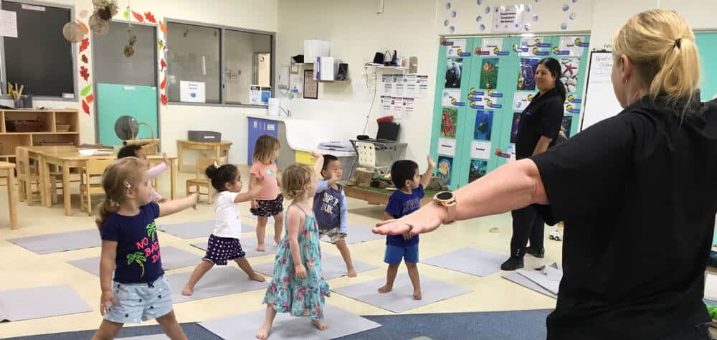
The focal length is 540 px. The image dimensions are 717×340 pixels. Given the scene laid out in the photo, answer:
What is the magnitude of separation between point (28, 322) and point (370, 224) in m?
3.65

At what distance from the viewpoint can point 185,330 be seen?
3105mm

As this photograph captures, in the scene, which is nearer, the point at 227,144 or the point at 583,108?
the point at 583,108

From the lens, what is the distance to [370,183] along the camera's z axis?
6781 mm

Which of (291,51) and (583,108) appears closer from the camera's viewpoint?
(583,108)

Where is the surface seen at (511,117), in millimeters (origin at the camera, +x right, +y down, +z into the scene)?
(2023, -687, 7203)

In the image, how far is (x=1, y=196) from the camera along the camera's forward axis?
21.7ft

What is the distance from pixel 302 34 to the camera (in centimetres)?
986

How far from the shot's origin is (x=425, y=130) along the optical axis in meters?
8.09

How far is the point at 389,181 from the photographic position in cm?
665

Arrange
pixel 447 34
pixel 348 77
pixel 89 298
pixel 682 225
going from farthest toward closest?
1. pixel 348 77
2. pixel 447 34
3. pixel 89 298
4. pixel 682 225

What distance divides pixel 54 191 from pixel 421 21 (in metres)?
5.35

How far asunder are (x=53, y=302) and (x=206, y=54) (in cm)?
698

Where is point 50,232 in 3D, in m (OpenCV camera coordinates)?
(-2.91, 0.59, 5.15)

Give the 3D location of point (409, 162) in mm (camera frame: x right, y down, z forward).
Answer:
(341, -51, 3672)

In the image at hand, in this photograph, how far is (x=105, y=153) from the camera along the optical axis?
237 inches

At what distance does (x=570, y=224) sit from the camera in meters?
1.06

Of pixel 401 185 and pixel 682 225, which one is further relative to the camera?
pixel 401 185

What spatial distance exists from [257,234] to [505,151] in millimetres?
3796

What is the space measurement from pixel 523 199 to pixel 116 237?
1873 mm

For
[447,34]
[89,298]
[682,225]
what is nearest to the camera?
[682,225]

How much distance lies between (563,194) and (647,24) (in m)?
0.37

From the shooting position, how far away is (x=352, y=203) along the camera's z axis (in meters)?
7.40
